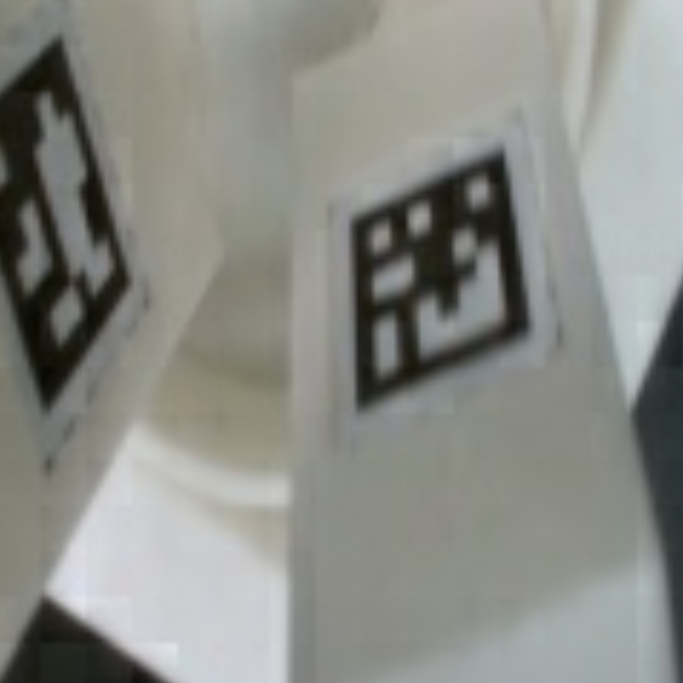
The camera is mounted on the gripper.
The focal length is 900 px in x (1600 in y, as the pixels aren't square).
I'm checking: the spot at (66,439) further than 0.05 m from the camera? Yes
